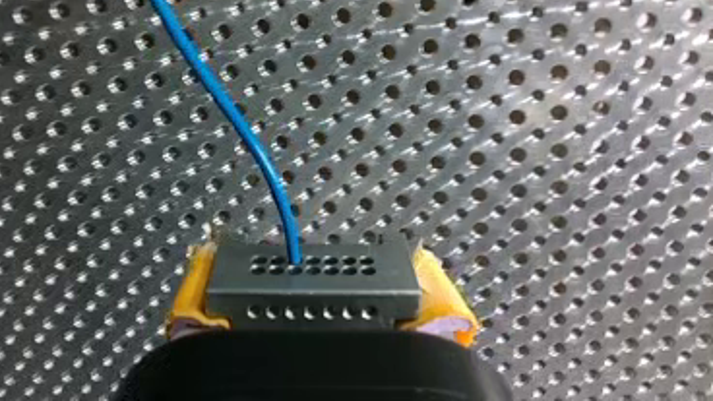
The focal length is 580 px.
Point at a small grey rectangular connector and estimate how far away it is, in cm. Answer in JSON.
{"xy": [351, 285], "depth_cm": 11.0}
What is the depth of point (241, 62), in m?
0.295
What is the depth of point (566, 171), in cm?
30.1
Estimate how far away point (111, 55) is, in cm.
29.9
